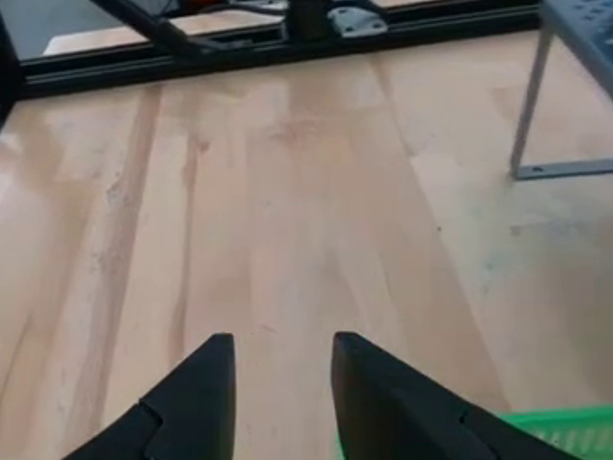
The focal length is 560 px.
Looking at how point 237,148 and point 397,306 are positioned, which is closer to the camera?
point 397,306

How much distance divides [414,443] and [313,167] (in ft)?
1.444

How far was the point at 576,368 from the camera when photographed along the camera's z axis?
34.2cm

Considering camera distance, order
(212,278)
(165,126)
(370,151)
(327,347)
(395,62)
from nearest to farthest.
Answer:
(327,347) < (212,278) < (370,151) < (165,126) < (395,62)

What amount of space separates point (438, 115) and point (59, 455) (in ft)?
1.433

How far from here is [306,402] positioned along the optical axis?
328 millimetres

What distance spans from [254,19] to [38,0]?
304.9cm

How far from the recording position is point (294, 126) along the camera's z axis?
555 millimetres

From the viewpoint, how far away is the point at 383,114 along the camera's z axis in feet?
1.835

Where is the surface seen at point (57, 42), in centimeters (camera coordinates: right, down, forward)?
(-34.8, -26.4, 74.8)

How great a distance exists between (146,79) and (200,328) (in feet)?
1.259

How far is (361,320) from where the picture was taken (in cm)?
37.4

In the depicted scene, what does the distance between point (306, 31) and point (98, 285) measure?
39.3 cm

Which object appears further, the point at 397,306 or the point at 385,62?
the point at 385,62

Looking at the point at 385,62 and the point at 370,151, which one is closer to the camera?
the point at 370,151

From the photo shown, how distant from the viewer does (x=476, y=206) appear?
0.453 m

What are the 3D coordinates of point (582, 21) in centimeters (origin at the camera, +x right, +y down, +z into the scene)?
(16.3, -12.4, 36.4)

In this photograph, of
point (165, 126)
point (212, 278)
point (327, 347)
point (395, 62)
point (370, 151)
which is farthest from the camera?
point (395, 62)

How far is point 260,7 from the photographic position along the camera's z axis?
729 mm

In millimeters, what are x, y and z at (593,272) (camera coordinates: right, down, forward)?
(188, 29, 397)

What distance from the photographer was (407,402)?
76 millimetres

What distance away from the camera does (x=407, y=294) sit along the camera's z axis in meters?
0.389

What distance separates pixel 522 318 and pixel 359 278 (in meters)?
0.106
